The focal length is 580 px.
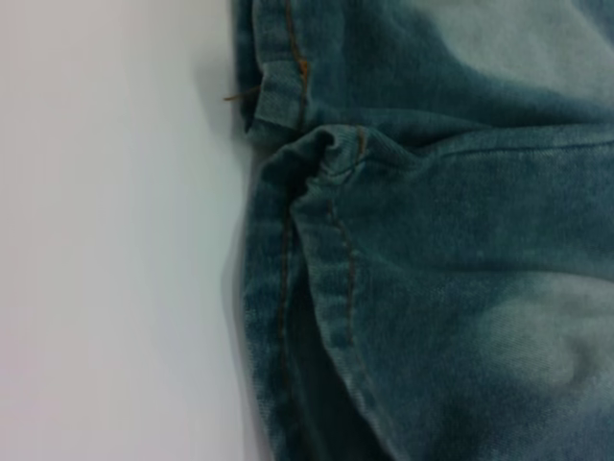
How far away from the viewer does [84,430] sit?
15.5cm

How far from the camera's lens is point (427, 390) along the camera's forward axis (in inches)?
8.23

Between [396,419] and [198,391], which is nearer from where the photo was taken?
[198,391]

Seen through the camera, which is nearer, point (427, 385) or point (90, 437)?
point (90, 437)

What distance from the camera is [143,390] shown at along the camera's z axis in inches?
6.49

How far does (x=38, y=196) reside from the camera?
0.160 m

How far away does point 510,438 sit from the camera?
218mm

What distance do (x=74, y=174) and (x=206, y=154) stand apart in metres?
0.042

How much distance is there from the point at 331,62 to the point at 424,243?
0.075 metres

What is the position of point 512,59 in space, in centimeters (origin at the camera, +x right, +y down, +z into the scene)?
(10.1, -8.3, 28.1)

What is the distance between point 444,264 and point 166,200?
0.354ft

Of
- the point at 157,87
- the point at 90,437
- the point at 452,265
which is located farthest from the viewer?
the point at 452,265

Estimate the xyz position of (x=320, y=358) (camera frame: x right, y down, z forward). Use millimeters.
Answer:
(7, 41, 192)

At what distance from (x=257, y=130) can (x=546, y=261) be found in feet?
0.492

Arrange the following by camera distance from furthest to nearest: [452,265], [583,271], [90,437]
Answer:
1. [583,271]
2. [452,265]
3. [90,437]

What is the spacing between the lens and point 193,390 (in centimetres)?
17.3

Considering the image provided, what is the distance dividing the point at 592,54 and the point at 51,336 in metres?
0.305

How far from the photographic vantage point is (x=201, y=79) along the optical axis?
0.638 feet

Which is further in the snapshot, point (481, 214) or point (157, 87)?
point (481, 214)

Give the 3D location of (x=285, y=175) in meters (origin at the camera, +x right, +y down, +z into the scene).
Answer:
(-0.005, -0.019, 0.194)

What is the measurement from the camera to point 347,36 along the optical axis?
0.228m

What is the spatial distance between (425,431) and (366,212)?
0.080 meters

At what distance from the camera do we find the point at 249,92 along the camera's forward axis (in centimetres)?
20.1
